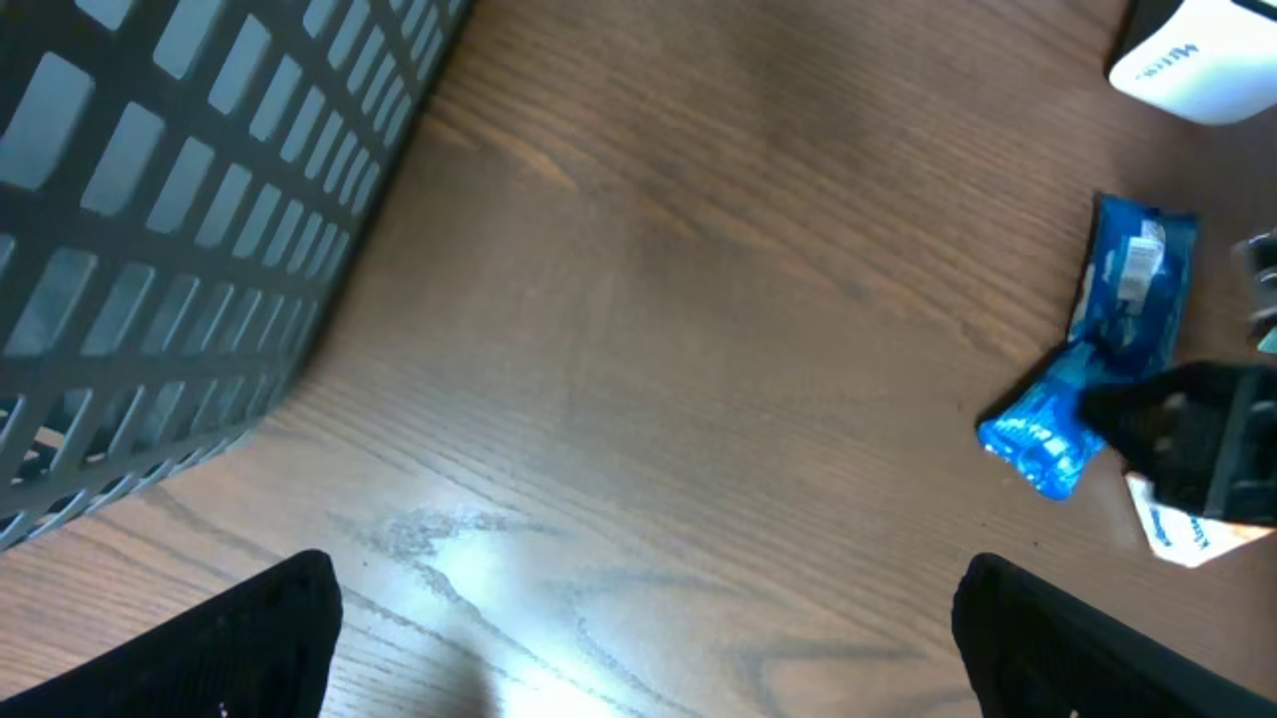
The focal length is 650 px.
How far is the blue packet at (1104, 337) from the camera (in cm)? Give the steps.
Actual span: about 18.1 cm
Edge pixels: (1029, 480), (1169, 216)
Span in the image = sqrt((1169 - 1029)^2 + (480 - 216)^2) = 299 px
Depth = focal length * actual span / span in the image = 650 * 18.1 / 299 = 39.3 cm
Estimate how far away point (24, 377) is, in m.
0.15
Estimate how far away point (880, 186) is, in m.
0.38
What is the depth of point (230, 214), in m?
0.21
